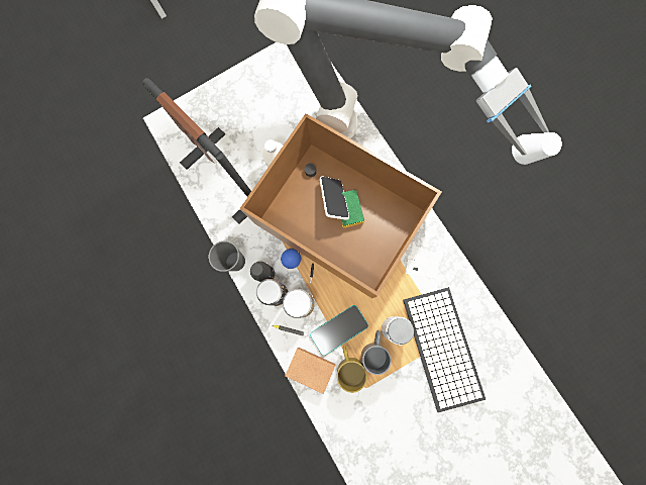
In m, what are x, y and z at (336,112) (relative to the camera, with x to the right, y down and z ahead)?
(0.036, -0.342, 1.020)

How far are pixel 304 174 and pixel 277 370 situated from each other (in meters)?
1.137

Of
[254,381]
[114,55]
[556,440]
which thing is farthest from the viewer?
[114,55]

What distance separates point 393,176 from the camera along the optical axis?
3.332 feet

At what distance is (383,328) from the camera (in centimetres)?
101.4

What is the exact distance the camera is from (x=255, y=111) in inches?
47.02

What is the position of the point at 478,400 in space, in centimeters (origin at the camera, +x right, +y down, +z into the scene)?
(40.4, 40.9, 100.3)

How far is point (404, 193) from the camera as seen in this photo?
3.540ft

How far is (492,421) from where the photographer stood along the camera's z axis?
1005 mm

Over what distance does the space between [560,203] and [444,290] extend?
1324 millimetres

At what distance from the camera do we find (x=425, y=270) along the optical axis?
1.082 metres

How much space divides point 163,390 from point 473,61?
191.4 centimetres

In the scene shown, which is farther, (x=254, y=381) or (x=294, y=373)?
(x=254, y=381)

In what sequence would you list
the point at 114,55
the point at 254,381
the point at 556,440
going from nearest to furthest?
the point at 556,440 < the point at 254,381 < the point at 114,55

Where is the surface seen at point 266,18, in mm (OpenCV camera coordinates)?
(-105, -420, 727)

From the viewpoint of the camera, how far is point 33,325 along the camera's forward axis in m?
2.005

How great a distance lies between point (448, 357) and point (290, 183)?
65.3 cm

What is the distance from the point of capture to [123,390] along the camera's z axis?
1925mm

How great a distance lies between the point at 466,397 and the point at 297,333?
0.471 metres

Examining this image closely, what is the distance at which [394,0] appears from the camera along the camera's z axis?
224.0cm

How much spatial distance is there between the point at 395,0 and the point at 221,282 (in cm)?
187.5

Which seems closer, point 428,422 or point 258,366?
point 428,422
